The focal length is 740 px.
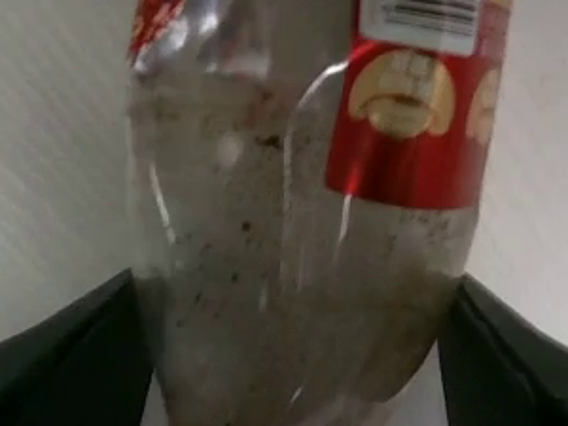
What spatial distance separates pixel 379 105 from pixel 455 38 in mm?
14

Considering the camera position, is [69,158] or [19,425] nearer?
[19,425]

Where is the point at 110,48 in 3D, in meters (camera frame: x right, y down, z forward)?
(-0.033, -0.031, 0.142)

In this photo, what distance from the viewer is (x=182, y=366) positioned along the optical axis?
0.122 m

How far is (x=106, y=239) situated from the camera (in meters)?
0.148

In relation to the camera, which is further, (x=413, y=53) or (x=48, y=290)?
(x=48, y=290)

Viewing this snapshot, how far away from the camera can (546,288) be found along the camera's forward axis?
6.06 inches

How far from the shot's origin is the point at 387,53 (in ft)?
0.334

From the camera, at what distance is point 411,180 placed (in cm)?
10.7

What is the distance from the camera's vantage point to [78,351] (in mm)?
102

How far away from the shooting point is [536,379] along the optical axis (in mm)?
88

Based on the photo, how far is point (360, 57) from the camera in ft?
0.335

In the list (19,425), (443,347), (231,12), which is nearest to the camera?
(19,425)

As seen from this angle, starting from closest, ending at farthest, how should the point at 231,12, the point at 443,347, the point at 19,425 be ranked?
the point at 19,425, the point at 231,12, the point at 443,347

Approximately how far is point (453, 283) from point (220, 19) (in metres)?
0.059

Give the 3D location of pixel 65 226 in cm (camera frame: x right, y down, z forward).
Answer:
(-4.2, 0.3, 14.7)

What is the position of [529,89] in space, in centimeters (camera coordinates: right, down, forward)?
(5.0, -2.5, 14.7)

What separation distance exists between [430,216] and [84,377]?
0.180 feet

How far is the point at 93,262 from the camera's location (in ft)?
0.488

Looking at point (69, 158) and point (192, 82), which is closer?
point (192, 82)

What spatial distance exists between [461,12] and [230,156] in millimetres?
39

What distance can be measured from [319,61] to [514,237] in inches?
2.75

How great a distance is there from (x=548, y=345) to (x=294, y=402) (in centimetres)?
4.1
